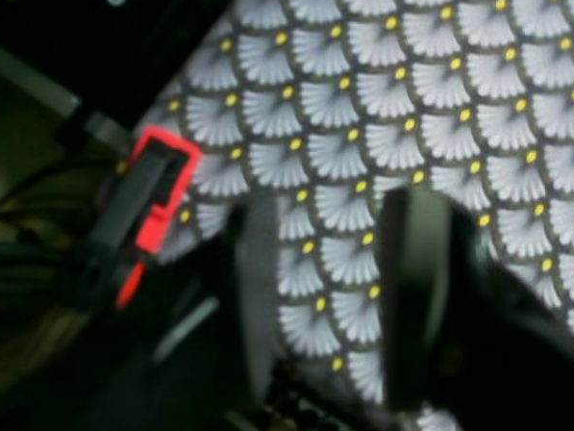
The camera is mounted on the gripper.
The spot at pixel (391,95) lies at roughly 26.6cm from the camera.
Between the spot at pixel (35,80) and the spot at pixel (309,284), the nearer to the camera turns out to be the spot at pixel (309,284).
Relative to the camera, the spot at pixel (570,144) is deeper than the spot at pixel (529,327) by 18.2cm.
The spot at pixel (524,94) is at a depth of 26.2cm.
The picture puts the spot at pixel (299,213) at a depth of 25.9cm.
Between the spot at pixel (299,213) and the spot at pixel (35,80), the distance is 58.1cm.
